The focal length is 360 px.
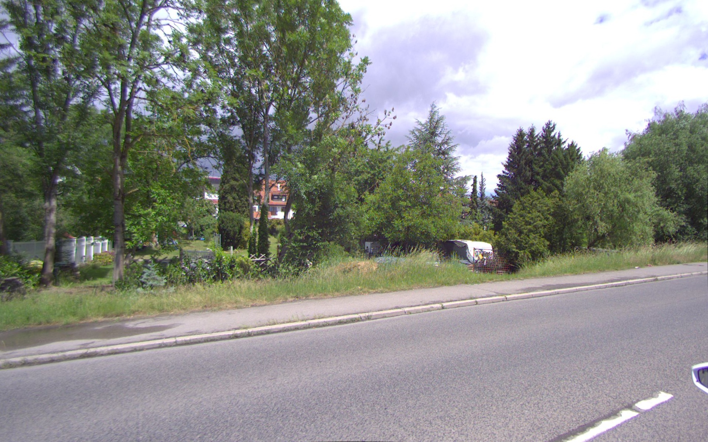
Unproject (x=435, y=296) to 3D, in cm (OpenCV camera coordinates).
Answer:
(182, 161, 835)

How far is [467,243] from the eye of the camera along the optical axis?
26.8m

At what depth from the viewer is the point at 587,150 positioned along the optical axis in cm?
2302

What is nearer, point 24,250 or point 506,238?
point 24,250

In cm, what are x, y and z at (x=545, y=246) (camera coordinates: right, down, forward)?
(1204, 144, 2315)

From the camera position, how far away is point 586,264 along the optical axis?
14881mm

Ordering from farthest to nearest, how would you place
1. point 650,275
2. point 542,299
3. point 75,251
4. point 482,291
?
point 75,251, point 650,275, point 482,291, point 542,299

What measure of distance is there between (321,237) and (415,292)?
14.6ft

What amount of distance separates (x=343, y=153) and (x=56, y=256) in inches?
739

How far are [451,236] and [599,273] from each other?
19889 millimetres

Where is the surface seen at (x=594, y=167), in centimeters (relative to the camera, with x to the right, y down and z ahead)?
(1399, -316, 2140)

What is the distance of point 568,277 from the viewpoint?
11.8 m

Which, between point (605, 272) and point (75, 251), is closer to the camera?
point (605, 272)

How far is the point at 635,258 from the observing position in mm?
17097

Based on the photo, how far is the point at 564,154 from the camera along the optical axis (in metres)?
42.9

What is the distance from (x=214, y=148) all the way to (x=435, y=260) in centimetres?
1535

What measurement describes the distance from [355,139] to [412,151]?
1688 centimetres

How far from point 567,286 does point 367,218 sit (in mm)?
16696

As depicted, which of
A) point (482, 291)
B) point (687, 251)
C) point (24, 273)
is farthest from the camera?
point (687, 251)

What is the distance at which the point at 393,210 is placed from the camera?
26304mm

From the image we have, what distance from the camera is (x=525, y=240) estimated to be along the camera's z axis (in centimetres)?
2296

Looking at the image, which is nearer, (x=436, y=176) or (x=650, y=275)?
(x=650, y=275)

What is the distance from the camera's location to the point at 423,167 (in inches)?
1171
